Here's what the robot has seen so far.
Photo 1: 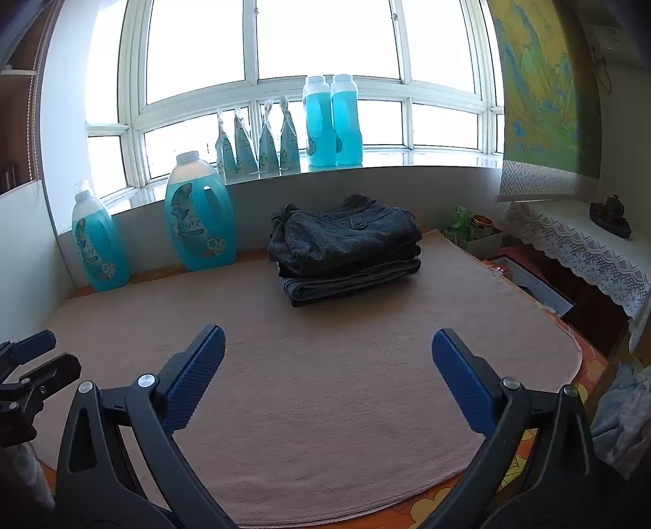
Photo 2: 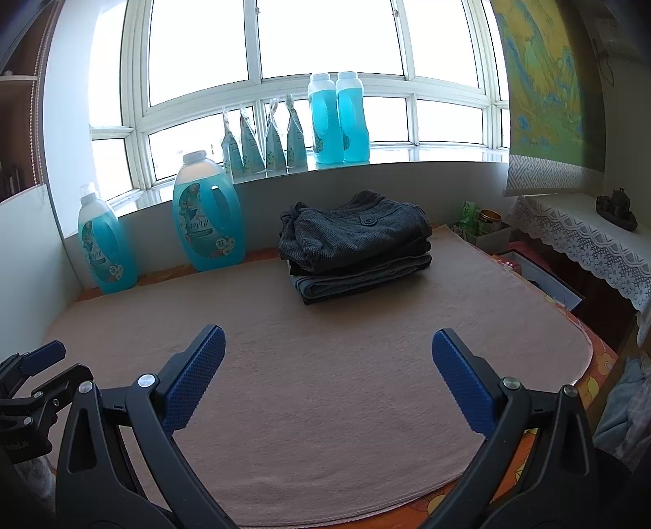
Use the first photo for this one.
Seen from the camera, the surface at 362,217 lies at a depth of 0.52 m.
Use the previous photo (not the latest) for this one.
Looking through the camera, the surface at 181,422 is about 0.06 m away.
